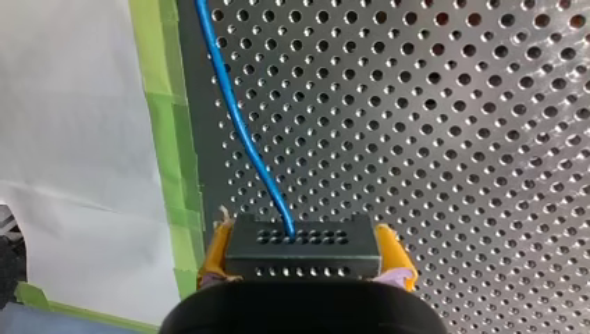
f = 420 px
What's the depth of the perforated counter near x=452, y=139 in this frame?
32.1 cm or so.

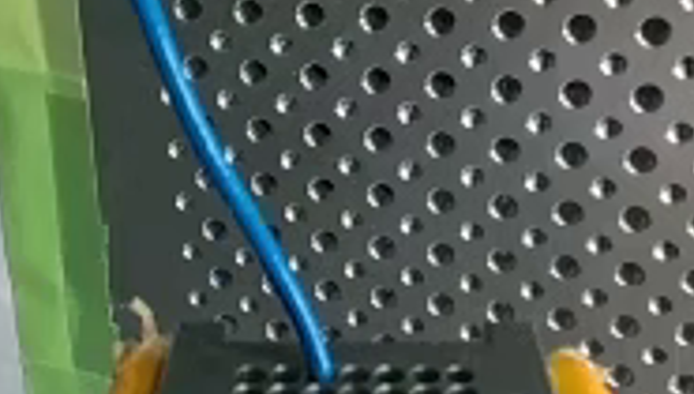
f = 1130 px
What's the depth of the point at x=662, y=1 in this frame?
31.3 cm or so.

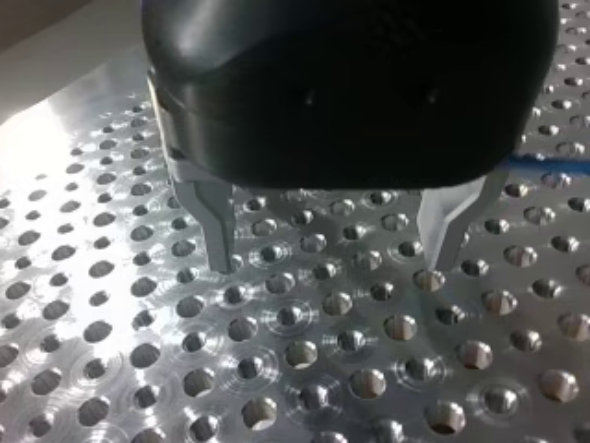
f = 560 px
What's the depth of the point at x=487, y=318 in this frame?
15.2 cm or so.

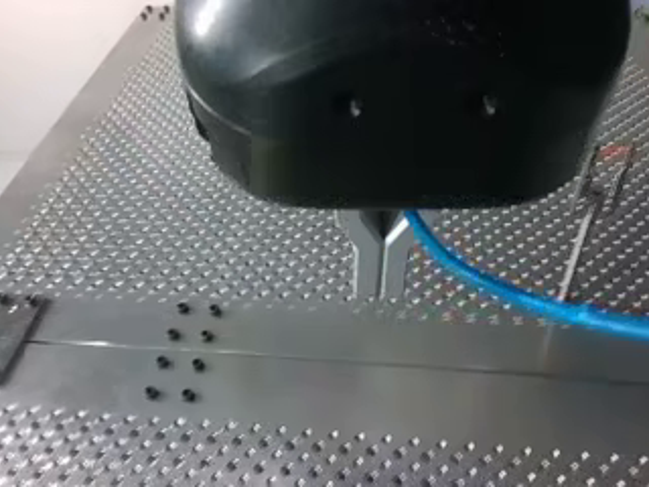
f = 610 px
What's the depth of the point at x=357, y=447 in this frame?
45.0 cm or so.

